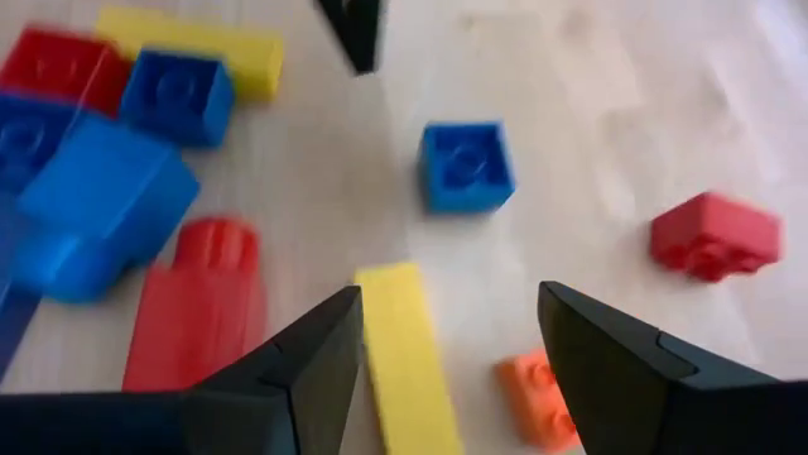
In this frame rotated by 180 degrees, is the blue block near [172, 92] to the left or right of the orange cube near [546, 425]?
right

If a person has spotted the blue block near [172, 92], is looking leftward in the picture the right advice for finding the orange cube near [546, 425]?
no

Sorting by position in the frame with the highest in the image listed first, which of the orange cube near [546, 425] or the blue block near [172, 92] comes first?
the blue block

